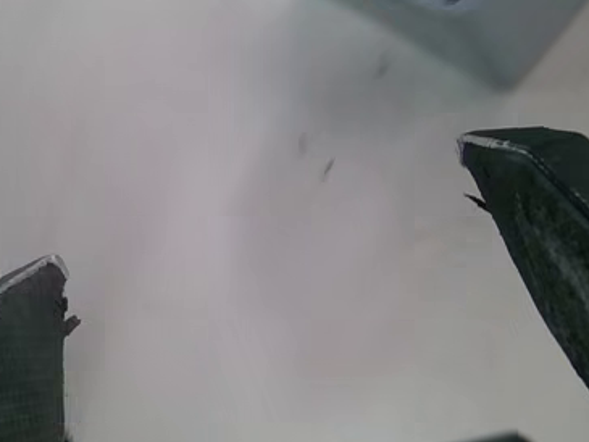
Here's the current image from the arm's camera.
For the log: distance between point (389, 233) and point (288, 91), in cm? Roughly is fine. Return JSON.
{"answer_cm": 5}

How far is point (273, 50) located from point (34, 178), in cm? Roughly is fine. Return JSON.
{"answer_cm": 10}

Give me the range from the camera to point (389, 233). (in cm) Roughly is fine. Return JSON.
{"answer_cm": 17}

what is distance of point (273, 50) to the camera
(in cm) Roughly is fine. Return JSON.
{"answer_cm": 19}

